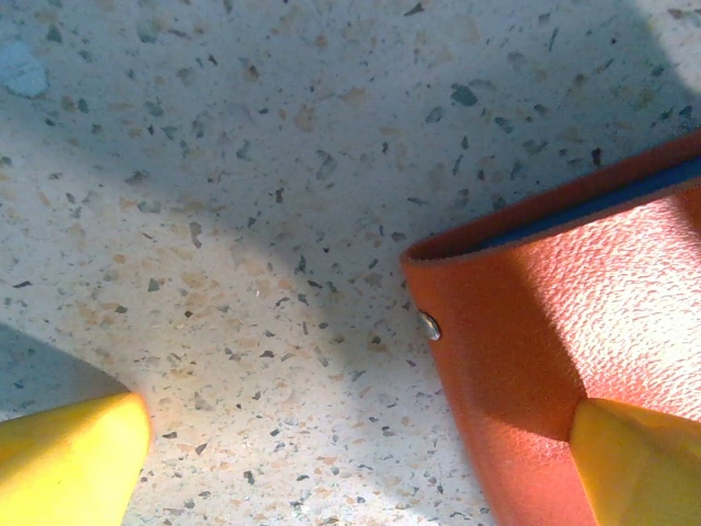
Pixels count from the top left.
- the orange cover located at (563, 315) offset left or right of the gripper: right 3.8 cm
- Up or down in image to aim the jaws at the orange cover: up
